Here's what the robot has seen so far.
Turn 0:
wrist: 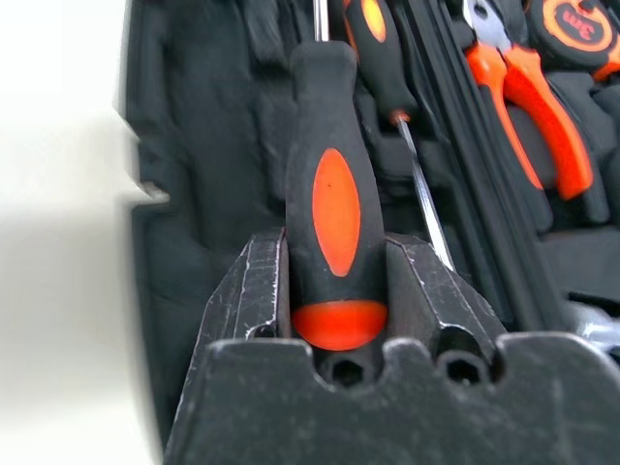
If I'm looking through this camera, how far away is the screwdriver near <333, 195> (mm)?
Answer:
93mm.
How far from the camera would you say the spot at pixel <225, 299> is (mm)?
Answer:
69mm.
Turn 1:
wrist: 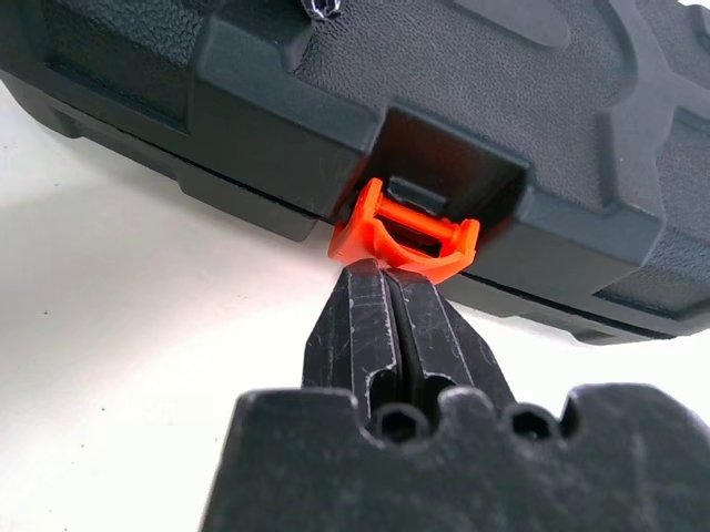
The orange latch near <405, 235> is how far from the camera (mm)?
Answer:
103mm.
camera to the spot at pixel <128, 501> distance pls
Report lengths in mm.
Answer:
101mm.
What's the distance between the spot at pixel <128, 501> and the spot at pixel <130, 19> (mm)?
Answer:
104mm.
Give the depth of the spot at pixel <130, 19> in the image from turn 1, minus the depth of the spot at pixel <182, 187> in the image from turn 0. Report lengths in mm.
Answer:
-57mm.
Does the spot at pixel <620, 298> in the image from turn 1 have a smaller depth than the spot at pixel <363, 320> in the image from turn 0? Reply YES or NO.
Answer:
NO.
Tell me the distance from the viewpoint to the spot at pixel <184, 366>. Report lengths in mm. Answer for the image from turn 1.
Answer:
115mm.
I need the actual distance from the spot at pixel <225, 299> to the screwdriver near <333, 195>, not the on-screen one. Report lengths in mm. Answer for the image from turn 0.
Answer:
38mm.
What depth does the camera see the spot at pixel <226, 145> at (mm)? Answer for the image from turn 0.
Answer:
159mm.
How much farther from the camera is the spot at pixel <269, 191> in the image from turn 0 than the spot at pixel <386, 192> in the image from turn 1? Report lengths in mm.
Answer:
54mm.
